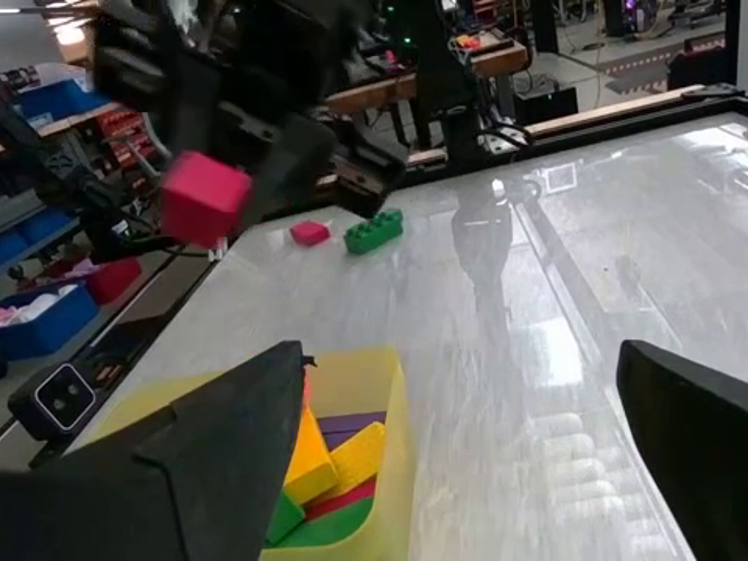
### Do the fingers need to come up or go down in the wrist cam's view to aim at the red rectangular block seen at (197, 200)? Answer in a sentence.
The gripper, to aim squarely at the red rectangular block seen at (197, 200), must move in the image up.

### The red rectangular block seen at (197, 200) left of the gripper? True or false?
True

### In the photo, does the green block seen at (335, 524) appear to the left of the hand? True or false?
True

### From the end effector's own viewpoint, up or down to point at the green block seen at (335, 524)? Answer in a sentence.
For the jaws to point directly at the green block seen at (335, 524), the camera frame direction is down.

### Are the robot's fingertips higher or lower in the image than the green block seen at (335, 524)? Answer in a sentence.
The robot's fingertips are higher in the image.

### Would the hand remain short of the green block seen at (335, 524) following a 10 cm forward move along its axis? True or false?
False

